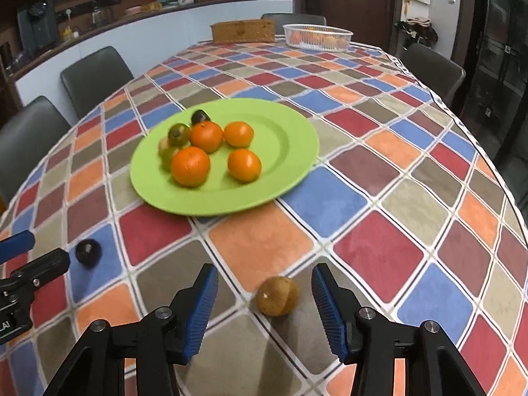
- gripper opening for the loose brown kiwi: 0.028 meters.
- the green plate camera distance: 0.233 meters.
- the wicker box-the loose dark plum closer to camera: The loose dark plum.
